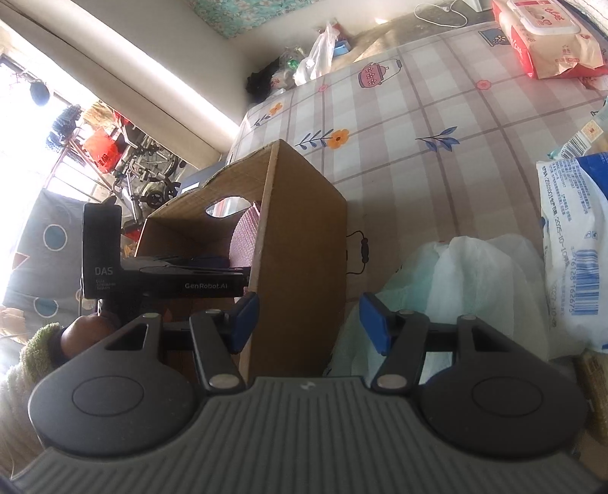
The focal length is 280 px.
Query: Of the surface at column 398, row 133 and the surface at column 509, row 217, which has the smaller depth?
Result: surface at column 509, row 217
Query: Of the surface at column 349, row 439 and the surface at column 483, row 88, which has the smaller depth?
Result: surface at column 349, row 439
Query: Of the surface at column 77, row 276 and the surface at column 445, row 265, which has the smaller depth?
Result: surface at column 445, row 265
